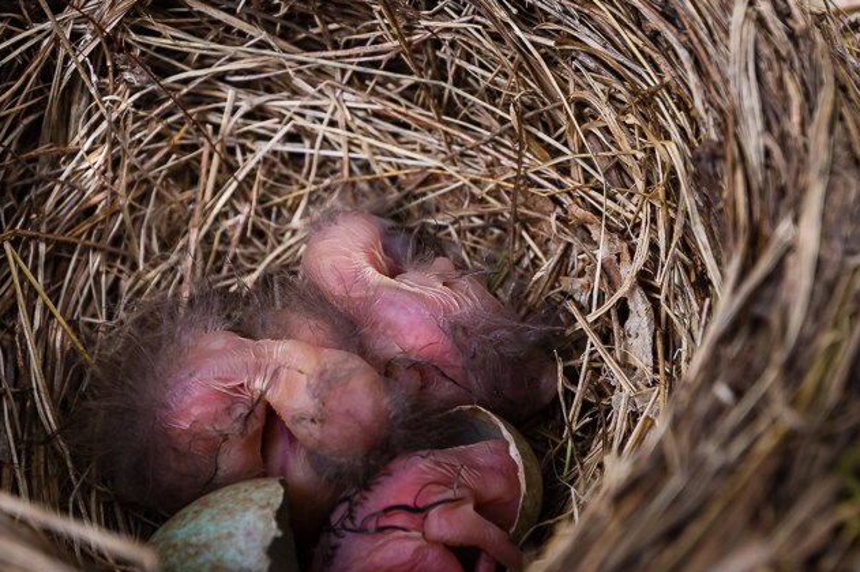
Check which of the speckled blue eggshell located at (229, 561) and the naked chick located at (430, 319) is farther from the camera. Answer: the naked chick
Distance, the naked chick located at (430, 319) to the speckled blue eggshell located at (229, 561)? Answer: 5 centimeters
